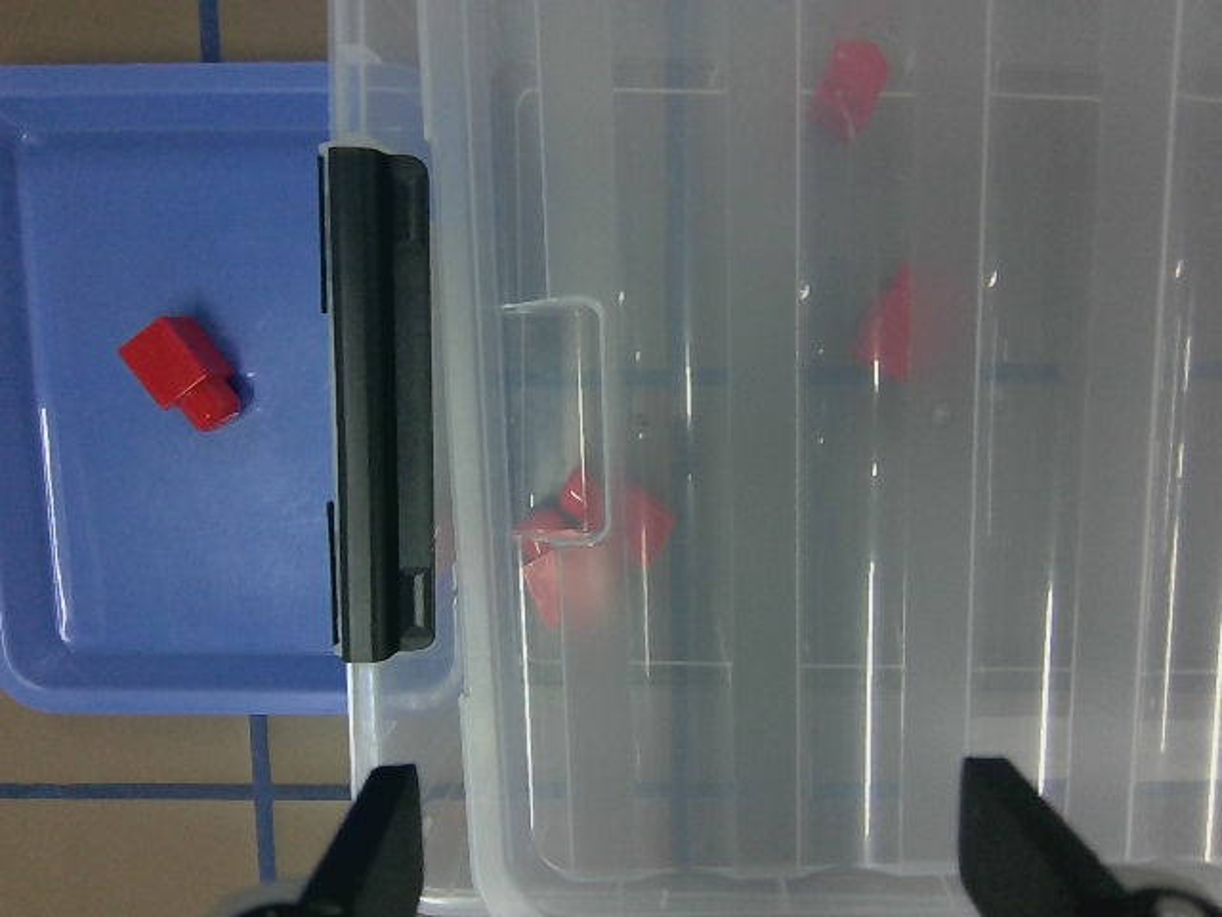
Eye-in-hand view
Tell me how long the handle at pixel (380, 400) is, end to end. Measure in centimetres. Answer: 17.3
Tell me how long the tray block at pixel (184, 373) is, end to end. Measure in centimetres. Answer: 6.0
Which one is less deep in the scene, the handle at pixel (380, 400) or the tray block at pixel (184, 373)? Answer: handle
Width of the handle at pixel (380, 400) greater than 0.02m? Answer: Yes.
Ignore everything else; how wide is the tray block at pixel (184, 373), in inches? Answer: 1.6
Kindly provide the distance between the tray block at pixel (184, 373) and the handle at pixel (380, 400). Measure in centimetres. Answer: 19.8
